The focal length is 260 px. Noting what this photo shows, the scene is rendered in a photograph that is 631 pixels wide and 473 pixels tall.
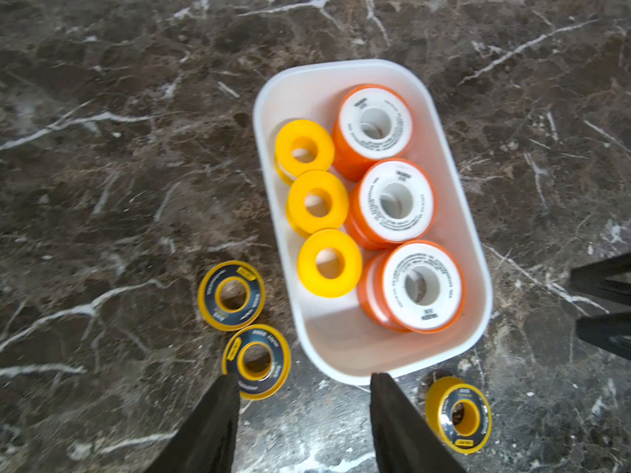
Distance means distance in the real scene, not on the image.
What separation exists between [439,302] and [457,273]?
0.094 ft

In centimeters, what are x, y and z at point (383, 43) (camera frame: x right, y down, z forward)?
(8.4, -22.5, 33.4)

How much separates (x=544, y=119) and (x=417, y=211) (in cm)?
26.9

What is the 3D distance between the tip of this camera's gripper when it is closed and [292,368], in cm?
16.2

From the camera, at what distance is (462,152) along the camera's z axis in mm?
326

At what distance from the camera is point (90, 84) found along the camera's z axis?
0.253m

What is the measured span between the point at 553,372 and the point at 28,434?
486 mm

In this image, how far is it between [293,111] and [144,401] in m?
0.281

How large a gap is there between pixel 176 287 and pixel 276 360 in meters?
0.109

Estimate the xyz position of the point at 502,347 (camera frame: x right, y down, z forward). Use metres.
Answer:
(0.194, 0.109, 0.287)

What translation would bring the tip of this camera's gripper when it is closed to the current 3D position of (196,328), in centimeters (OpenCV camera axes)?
(-10.3, 2.7, 13.8)

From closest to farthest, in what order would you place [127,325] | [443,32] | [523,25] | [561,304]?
[127,325] → [561,304] → [443,32] → [523,25]

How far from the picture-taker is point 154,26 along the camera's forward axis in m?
0.278

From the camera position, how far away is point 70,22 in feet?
0.854

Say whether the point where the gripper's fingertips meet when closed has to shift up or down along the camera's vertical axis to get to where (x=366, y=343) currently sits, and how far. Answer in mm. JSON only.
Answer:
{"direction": "down", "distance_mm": 41}

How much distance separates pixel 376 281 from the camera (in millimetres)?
238

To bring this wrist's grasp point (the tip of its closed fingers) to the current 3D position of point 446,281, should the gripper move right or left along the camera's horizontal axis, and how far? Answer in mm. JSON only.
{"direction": "right", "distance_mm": 115}

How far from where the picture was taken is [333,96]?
0.873 feet

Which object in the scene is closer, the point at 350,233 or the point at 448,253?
the point at 448,253

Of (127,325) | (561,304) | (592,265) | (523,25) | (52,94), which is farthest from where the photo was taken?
(523,25)

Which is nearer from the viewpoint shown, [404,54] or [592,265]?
[592,265]

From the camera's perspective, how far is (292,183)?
0.852 ft

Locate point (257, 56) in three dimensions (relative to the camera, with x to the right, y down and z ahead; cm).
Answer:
(-6.6, -19.1, 29.6)

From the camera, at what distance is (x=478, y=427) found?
0.815ft

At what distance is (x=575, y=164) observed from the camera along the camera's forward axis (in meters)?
0.356

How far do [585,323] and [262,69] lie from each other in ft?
1.139

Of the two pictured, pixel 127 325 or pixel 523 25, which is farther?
pixel 523 25
